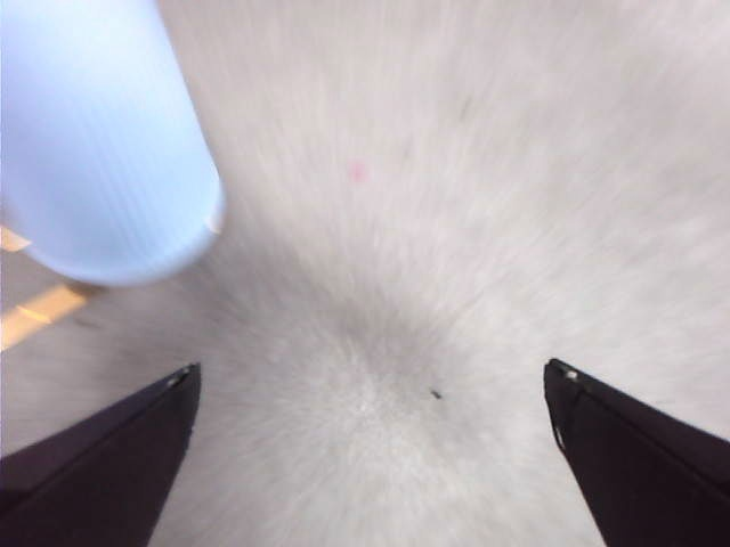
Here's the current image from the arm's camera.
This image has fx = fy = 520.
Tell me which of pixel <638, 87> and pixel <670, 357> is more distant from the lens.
It's pixel <638, 87>.

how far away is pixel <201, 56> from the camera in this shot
0.315 m.

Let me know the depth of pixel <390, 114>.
0.326 m.

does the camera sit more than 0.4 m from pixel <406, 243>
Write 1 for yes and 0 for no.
0

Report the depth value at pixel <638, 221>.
Depth: 0.326 m.

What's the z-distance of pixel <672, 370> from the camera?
Looks like 0.287 m.

